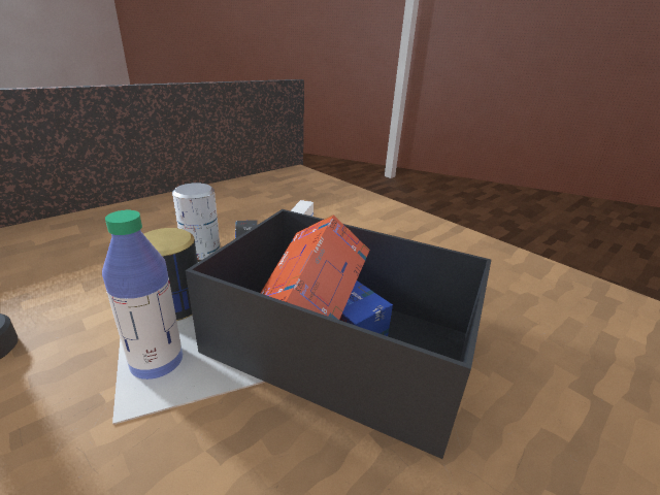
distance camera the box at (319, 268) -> 40.5 cm
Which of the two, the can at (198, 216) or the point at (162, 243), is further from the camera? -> the can at (198, 216)
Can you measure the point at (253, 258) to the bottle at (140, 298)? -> 16.9 cm
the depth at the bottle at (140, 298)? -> 37.8 cm
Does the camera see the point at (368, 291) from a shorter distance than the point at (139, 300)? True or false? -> false
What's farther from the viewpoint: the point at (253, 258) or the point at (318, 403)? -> the point at (253, 258)
